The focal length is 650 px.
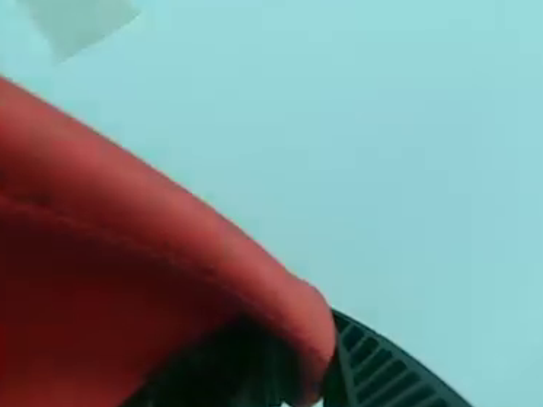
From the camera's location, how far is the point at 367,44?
0.389 m

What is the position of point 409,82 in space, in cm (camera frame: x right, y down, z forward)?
(8.3, -7.4, 38.9)

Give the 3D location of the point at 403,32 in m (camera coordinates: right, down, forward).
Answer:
(0.079, -0.103, 0.387)

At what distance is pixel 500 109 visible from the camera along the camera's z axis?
0.386 m

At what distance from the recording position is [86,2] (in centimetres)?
40.3

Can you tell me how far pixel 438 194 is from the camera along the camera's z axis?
1.285ft

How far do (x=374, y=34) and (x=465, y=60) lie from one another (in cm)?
5.7

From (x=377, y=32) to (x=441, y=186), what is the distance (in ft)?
0.332

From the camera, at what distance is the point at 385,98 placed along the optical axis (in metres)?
0.390

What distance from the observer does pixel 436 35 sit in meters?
0.386

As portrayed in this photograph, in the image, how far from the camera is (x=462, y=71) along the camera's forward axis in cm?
38.6

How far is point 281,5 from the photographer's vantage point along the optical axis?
15.42 inches

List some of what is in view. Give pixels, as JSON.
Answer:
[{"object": "shirt", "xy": [13, 282]}]
